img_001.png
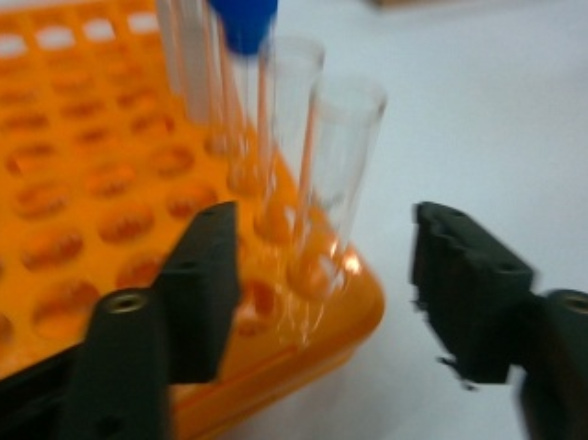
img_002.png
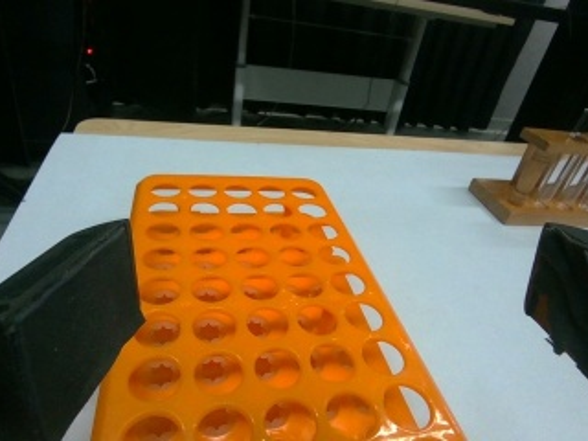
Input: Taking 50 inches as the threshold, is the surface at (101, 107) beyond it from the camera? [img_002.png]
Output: yep
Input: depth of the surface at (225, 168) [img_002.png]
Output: 15.3 inches
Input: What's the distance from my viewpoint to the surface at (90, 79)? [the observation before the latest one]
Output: 7.1 inches
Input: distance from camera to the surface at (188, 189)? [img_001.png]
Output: 5.6 inches
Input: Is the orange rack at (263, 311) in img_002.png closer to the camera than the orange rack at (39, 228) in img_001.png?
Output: nope
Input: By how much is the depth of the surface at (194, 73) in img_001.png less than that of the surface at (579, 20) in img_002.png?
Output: 46.7 inches
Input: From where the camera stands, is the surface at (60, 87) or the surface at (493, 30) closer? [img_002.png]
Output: the surface at (60, 87)
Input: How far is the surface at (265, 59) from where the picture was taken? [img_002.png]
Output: 75.5 inches
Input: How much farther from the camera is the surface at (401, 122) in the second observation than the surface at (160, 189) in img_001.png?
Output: 92.5 inches
